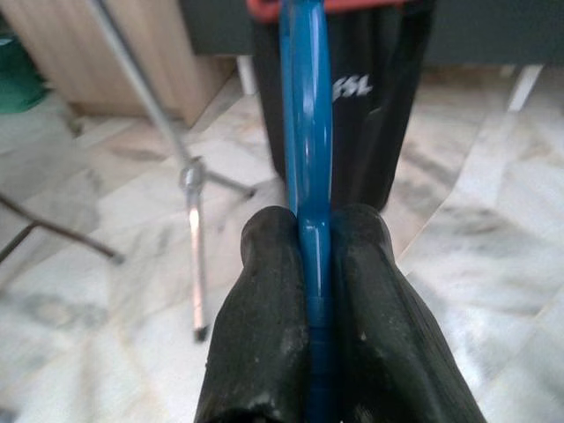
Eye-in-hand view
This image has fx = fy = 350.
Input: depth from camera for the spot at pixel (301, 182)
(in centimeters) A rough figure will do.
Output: Around 8 centimeters.
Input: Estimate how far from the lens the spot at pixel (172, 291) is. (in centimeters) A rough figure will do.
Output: Around 86 centimeters.
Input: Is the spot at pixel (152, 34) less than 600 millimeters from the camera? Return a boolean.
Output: False
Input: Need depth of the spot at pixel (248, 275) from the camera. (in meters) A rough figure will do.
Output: Around 0.07 meters.
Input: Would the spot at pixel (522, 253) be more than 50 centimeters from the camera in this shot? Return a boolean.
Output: True
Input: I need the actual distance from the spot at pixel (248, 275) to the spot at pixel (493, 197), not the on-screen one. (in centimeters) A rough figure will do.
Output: Around 106 centimeters.
